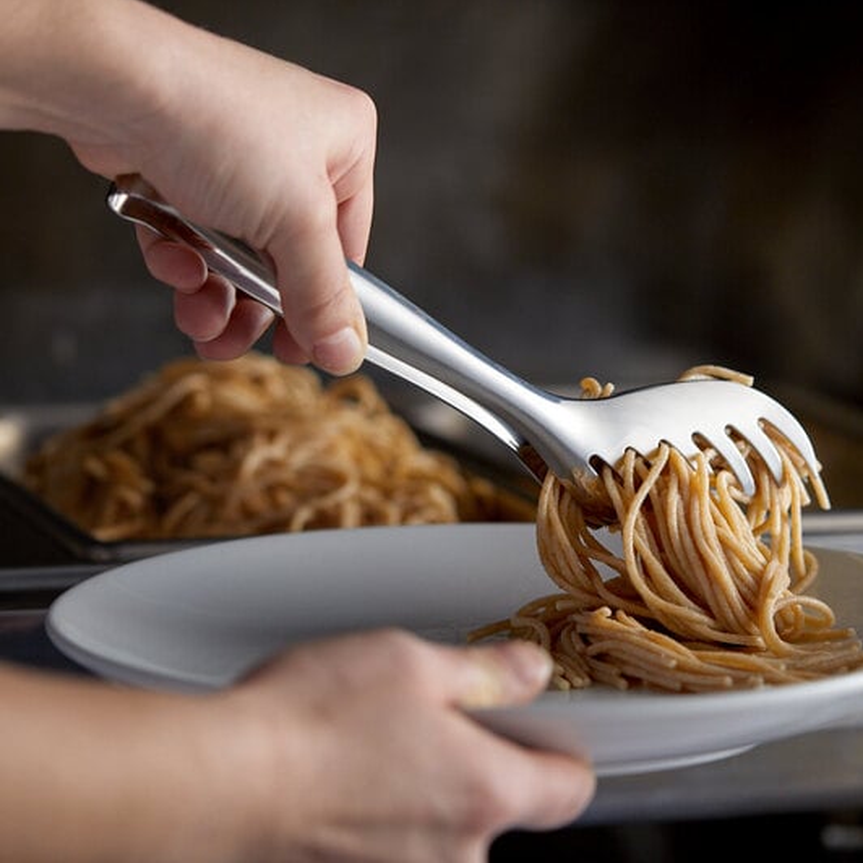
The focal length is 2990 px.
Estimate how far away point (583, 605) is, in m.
0.93
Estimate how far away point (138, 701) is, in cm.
72.6
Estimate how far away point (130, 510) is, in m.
1.30
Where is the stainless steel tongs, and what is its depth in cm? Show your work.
Location: (502, 390)
Edge pixels: (107, 200), (813, 467)
Size in pixels = sqrt((813 - 107)^2 + (467 - 200)^2) = 755 px
Real size: about 23.5 cm
Distance = focal length * real size / size in pixels = 2990 * 23.5 / 755 = 93.1 cm
